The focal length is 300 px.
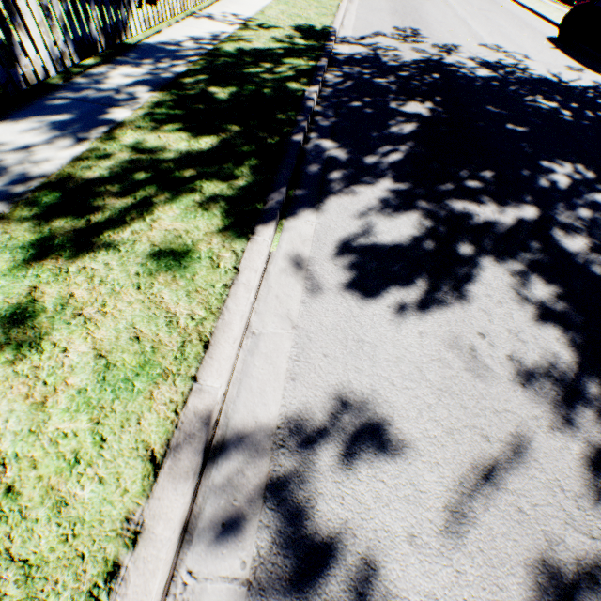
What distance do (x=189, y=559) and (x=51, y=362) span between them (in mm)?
1297

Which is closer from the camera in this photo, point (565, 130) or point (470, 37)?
point (565, 130)

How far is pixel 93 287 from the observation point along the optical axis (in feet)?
6.84

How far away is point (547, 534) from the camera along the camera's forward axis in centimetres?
160

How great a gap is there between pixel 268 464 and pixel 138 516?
634 mm

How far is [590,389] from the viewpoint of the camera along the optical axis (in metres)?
2.16

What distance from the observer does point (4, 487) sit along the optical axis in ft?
4.51

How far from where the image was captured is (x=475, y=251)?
2.97m

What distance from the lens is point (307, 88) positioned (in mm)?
4828

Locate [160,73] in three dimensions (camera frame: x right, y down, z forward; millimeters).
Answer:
(-2119, -3423, 4535)

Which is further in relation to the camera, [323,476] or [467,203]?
[467,203]

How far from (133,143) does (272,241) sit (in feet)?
6.64

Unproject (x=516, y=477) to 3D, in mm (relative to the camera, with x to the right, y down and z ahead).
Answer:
(1255, 1031, 1750)

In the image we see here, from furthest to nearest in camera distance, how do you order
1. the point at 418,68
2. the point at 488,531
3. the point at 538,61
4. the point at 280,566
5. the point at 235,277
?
the point at 538,61 > the point at 418,68 > the point at 235,277 > the point at 488,531 > the point at 280,566

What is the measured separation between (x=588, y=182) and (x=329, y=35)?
639cm

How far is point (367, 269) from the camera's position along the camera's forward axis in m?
2.65

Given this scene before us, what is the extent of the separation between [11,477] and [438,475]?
7.09 feet

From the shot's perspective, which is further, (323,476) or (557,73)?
(557,73)

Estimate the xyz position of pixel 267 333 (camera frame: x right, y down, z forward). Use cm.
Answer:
(-24, 24, 216)

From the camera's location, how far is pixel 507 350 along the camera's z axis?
2287mm

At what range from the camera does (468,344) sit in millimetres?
2285

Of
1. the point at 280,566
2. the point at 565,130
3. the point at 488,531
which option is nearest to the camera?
the point at 280,566

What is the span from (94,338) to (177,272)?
69 centimetres
